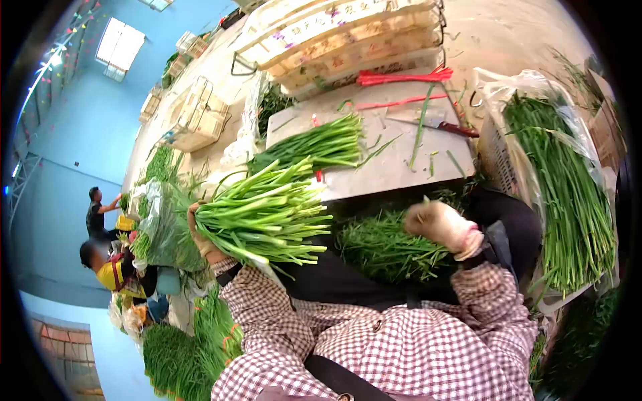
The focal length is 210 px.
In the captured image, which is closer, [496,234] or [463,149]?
[496,234]

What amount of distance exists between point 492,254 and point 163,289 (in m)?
2.446

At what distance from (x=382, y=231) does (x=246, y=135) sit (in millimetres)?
738

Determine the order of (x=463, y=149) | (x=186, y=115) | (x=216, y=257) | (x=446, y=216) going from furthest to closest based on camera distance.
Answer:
(x=186, y=115)
(x=463, y=149)
(x=216, y=257)
(x=446, y=216)

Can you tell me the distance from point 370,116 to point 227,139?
1.372 m

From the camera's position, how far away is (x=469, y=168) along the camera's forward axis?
0.425 m

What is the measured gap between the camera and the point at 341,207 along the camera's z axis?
73.4 centimetres

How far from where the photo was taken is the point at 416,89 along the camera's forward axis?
0.539 metres

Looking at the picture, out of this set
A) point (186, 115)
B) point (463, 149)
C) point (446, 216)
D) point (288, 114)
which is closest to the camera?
point (446, 216)

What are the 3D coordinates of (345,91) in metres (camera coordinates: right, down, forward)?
(0.096, -0.426, 0.678)

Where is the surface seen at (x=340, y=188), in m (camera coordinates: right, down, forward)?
(0.058, -0.047, 0.572)

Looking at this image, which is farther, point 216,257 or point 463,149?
point 463,149

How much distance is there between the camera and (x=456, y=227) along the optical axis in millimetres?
273

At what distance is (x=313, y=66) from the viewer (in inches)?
23.79

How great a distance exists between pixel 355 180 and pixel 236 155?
1.976ft

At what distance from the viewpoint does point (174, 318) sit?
1468mm

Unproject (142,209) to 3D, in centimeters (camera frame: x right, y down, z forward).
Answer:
(-232.5, 5.1, 194.7)

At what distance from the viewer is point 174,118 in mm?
1540

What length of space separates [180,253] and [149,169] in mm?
1964

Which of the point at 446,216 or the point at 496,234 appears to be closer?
the point at 496,234

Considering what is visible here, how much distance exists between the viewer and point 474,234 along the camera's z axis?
10.20 inches

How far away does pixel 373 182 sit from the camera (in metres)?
0.538

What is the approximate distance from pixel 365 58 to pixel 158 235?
54.30 inches
